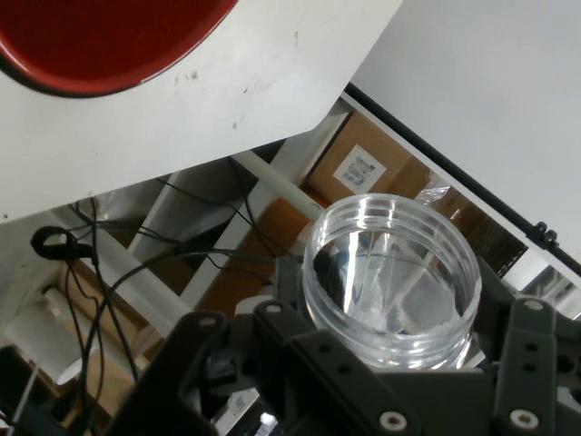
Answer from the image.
What depth would a depth sensor at the camera report for the red bowl near (101,41)? Roughly is fine.
236 mm from the camera.
The surface at (191,37) nearer to the lens than the bench near (273,101)? Return a boolean.
True
Which object, the surface at (83,286) or the surface at (487,34), has more distance to the camera?
Farther: the surface at (83,286)
How far is the red bowl near (101,41) away from the bench near (273,101)? Roughly is fine.
About 352 mm.
